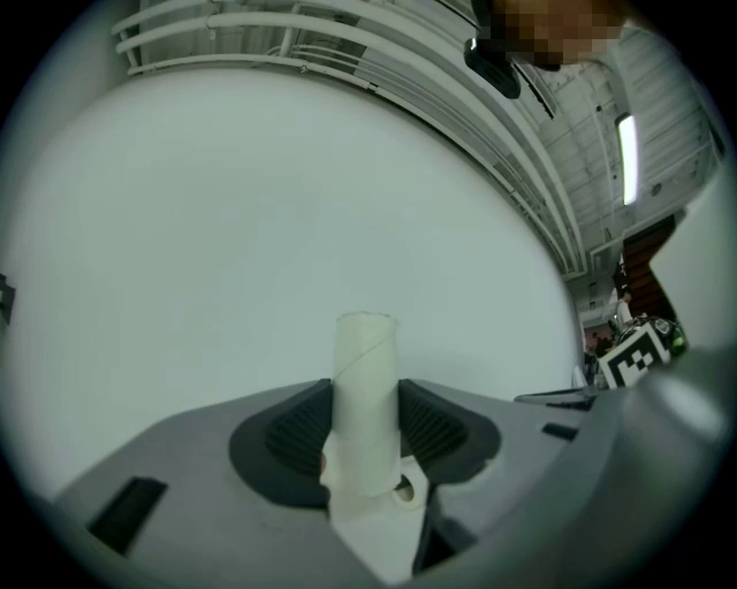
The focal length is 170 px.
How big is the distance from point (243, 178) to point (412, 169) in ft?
1.804

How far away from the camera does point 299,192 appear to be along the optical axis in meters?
0.316

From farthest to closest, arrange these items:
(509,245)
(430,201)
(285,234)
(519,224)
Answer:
(519,224) > (509,245) > (430,201) > (285,234)

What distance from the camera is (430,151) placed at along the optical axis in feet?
2.348

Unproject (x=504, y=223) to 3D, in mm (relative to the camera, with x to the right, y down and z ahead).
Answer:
(852, -443, 877)

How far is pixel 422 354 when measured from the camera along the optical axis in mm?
321

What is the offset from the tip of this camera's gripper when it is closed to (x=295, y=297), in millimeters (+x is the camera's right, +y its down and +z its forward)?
(-120, -49, 145)

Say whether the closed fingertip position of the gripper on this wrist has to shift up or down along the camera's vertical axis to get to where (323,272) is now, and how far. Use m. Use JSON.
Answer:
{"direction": "up", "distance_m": 0.092}

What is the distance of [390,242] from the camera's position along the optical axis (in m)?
0.376

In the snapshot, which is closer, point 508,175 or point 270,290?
point 270,290

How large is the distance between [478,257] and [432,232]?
0.227 metres

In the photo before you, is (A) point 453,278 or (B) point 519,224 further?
(B) point 519,224

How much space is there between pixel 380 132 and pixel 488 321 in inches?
32.38

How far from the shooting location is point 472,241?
1.851 feet

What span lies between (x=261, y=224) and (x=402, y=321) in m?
0.311

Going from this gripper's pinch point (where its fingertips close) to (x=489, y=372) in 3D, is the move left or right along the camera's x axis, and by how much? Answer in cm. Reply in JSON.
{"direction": "right", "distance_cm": 33.3}

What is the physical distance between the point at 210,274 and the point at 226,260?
33 mm

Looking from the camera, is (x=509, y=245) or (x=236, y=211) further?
(x=509, y=245)

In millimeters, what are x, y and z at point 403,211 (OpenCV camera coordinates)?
(95, -224, 435)

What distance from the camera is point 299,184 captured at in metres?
0.322

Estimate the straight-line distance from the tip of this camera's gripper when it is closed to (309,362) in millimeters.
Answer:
162

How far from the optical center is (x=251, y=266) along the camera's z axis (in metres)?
0.239

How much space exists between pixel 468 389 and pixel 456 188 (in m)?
0.804

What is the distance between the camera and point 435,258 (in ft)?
1.405

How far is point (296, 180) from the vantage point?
12.69 inches

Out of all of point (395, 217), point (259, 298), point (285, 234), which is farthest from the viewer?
point (395, 217)

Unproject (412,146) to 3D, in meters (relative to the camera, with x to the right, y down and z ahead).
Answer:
(0.203, -0.677, 0.639)
